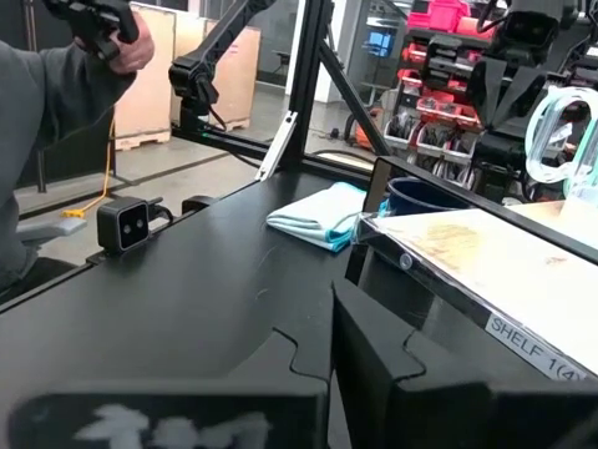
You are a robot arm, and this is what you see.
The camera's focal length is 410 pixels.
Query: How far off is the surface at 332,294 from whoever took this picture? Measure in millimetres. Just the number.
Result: 91
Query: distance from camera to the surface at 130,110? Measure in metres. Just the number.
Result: 2.823
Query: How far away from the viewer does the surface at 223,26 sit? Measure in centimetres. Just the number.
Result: 80.0
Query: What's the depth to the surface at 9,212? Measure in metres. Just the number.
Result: 0.449
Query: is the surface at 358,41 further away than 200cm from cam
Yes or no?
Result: yes
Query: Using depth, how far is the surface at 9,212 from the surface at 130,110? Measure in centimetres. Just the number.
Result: 265.1
